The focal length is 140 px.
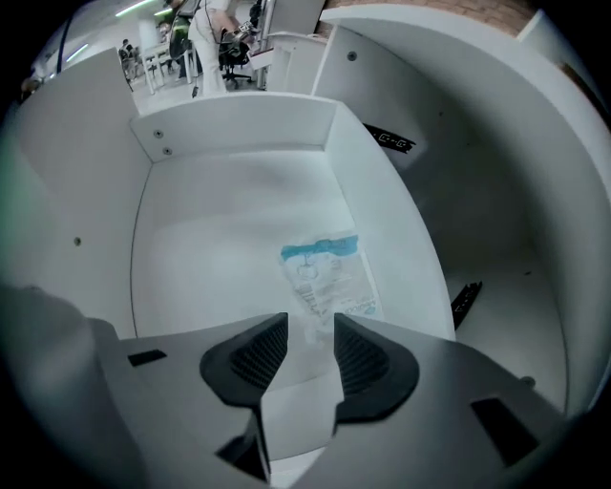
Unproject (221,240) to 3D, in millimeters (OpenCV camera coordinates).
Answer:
(-92, -4, 143)

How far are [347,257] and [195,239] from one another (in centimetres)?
17.1

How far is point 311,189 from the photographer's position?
0.608ft

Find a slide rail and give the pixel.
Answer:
(465, 298)

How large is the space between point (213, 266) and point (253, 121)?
19.3 cm

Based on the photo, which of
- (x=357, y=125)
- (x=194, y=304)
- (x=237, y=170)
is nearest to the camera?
(x=194, y=304)

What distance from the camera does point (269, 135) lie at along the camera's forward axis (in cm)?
18.0

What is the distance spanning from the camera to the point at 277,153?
0.653 feet

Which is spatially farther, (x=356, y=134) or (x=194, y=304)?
(x=356, y=134)

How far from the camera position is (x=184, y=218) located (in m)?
0.142

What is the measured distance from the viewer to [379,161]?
0.416ft

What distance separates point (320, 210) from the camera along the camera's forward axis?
6.85 inches

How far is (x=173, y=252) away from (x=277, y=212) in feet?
0.423

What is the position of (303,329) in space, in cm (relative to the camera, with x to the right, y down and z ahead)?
(-0.4, 8.4, 12.7)

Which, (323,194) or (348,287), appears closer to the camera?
(348,287)

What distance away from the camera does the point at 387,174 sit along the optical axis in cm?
12.2

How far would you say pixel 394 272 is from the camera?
0.129 metres

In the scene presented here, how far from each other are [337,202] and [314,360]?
0.183 meters
